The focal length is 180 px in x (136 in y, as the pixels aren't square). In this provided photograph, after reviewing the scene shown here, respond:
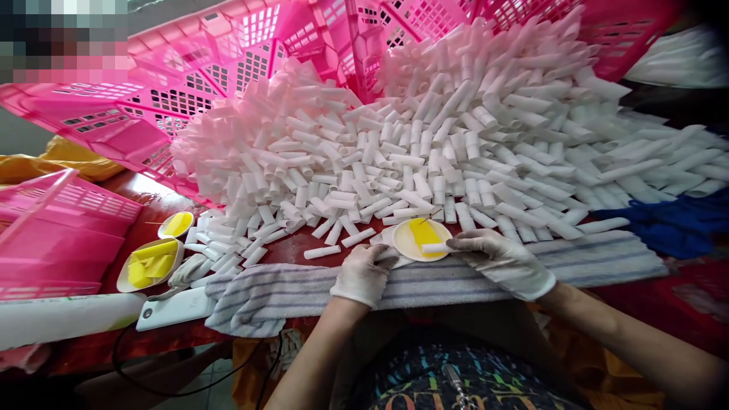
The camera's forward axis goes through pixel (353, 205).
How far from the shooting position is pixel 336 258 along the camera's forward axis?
1.199 ft

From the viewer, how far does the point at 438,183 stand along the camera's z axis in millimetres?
350

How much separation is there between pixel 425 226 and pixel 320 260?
0.737 ft

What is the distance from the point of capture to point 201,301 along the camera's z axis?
33.9cm

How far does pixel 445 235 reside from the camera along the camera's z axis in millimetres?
313

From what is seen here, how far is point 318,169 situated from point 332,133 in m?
0.102

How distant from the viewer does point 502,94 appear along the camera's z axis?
337mm

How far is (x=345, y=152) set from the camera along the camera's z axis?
361 mm

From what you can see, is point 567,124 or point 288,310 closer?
point 288,310

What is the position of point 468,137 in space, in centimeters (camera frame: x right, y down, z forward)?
(22.5, -17.7, 34.9)

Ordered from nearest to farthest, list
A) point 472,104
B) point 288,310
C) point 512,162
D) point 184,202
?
point 288,310
point 512,162
point 472,104
point 184,202

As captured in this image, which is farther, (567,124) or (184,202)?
(184,202)

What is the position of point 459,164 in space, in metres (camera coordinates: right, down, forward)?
(0.220, -0.115, 0.370)

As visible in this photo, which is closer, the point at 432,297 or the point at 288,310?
the point at 432,297

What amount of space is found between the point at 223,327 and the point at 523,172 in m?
0.670

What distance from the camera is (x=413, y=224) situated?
0.336 m

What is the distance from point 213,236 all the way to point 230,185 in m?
0.165

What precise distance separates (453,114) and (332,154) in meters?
0.290

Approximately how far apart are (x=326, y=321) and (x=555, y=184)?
0.475m

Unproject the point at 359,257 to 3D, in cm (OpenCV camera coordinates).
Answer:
(1.0, 10.4, 27.4)

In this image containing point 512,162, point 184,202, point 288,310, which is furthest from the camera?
point 184,202

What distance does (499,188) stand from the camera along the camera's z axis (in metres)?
0.323

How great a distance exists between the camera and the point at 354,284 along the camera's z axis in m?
0.249
